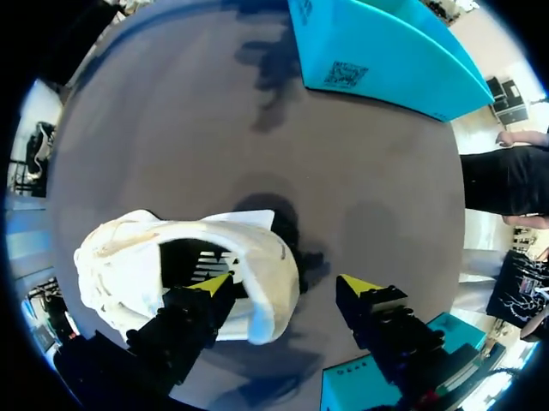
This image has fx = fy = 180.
**Question:** What's farther from the viewpoint: point x=366, y=354 or point x=205, y=238?
**Answer:** point x=366, y=354

**Question:** What distance is point x=338, y=253 from the camera at in m? Round it.
**Answer:** About 0.20 metres from the camera.

**Question:** distance from camera to point x=248, y=110 in m? Round it.
**Answer:** Approximately 0.18 metres.

**Question:** Is the distance from the camera to point x=426, y=175 smaller than the distance from the camera to point x=196, y=300? (yes/no)
**Answer:** No.

**Question:** what depth is point x=152, y=131 at
I need it in m. Round it.
**Answer:** I'd estimate 0.17 metres.

**Question:** Give an estimate of the distance between point x=338, y=253 and point x=205, y=238. I need it in m. Round it.
**Answer:** They're about 0.15 metres apart.

**Question:** If you measured straight from point x=366, y=354 to point x=248, y=110 with a ruler, what would you get in m? Round it.
**Answer:** It comes to 0.40 metres.

**Question:** How distant is point x=426, y=175 from point x=152, y=131 in m? Round it.
**Answer:** 0.40 metres

